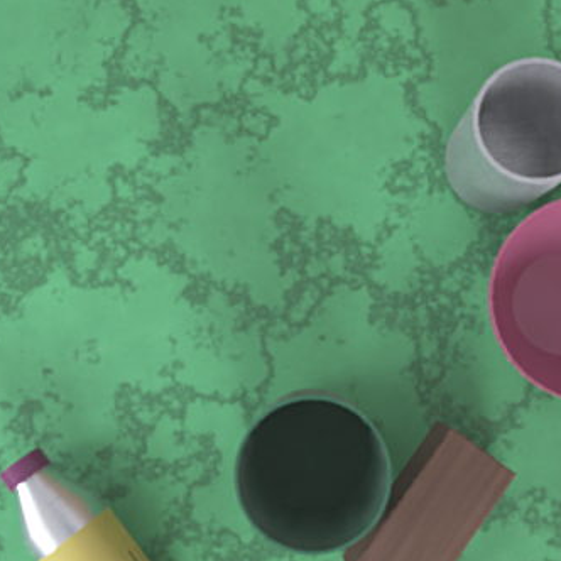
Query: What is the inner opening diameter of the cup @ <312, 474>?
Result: approx. 0.080 meters
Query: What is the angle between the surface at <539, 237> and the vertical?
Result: approx. 30 degrees
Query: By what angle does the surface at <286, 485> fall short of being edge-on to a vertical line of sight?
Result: approx. 90 degrees
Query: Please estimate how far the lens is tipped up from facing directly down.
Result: approx. 5 degrees
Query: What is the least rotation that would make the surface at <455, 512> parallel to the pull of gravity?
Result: approx. 90 degrees
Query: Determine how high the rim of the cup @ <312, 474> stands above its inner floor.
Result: approx. 0.113 meters
